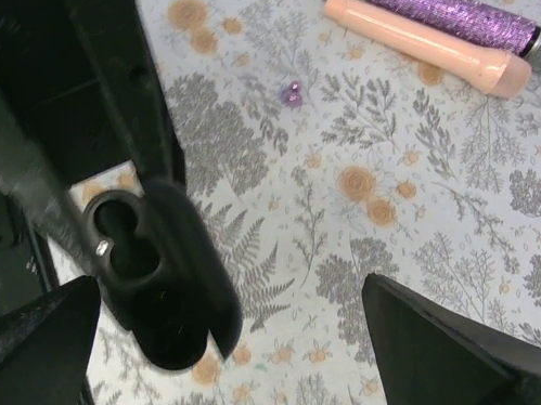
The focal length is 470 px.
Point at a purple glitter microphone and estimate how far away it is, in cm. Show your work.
Location: (460, 16)
Edge pixels: (468, 41), (481, 2)
Span in the image = √((481 - 468)² + (41 - 2)²) = 41 px
Physical span ≈ 4.3 cm
Distance = focal length · physical span / span in the image = 470 · 4.3 / 41 = 49.3 cm
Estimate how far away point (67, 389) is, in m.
0.121
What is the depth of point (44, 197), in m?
0.158
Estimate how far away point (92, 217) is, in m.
0.158
